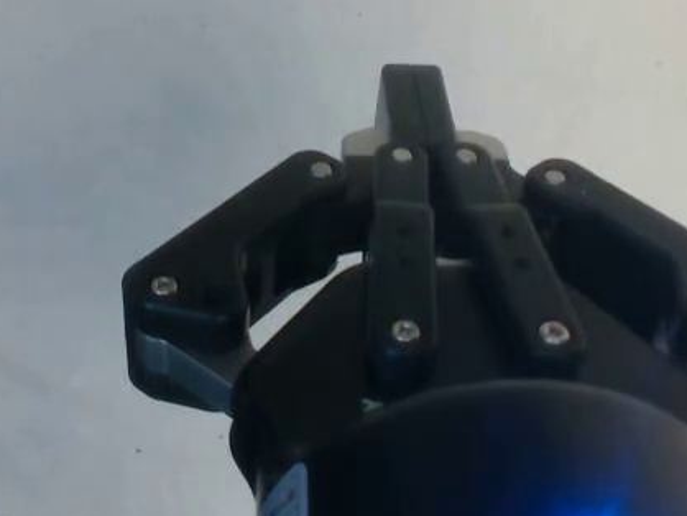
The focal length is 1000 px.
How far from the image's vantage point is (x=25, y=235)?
18.94 inches

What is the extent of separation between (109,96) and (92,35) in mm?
30

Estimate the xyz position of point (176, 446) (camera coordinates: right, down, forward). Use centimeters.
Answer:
(-10.0, 11.3, 59.7)

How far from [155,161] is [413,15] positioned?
0.135 metres

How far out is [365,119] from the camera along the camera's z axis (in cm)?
41.6

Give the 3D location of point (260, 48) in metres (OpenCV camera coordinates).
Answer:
(-0.033, -0.083, 0.396)

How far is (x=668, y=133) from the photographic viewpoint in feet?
1.347

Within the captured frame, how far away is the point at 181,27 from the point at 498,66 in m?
0.125

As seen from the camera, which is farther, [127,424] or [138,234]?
[127,424]

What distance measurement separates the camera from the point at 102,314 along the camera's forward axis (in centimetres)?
51.8

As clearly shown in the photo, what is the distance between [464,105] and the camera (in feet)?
1.339

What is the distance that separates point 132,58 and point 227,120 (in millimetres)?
47

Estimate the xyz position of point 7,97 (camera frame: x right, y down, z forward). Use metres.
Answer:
(-0.145, -0.069, 0.423)

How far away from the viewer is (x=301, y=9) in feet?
1.254

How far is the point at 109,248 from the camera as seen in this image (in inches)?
19.00

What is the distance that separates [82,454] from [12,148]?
24.0 cm

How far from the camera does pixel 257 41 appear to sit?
39.4 centimetres

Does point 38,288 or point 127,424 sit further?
point 127,424

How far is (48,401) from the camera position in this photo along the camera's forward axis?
0.576m

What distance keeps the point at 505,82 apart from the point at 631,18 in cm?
5.1

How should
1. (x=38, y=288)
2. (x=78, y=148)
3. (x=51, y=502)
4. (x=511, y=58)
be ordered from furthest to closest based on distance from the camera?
1. (x=51, y=502)
2. (x=38, y=288)
3. (x=78, y=148)
4. (x=511, y=58)

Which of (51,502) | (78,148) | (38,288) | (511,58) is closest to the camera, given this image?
(511,58)

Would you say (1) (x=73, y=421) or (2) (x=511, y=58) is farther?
(1) (x=73, y=421)
